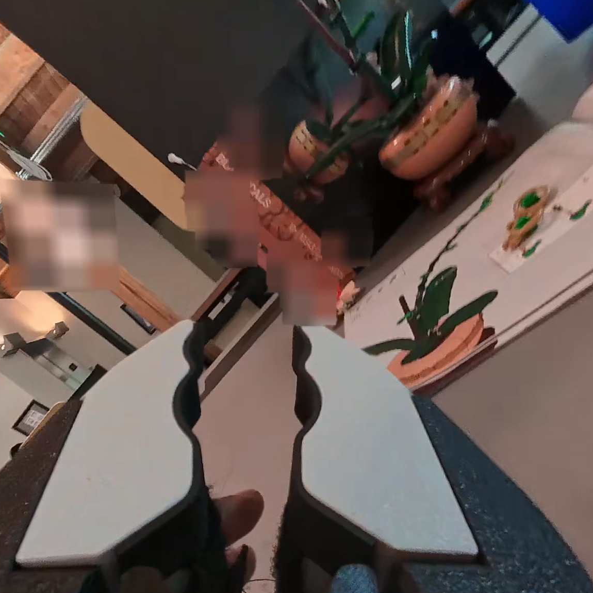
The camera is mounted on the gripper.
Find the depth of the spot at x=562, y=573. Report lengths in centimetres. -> 6.0 cm
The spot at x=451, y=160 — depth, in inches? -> 14.7 in
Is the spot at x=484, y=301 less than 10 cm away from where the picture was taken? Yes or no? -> No
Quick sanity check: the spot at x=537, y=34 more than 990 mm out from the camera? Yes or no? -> No
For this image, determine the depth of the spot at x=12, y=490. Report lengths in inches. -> 2.5 in
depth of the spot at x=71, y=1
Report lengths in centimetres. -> 56.1 cm
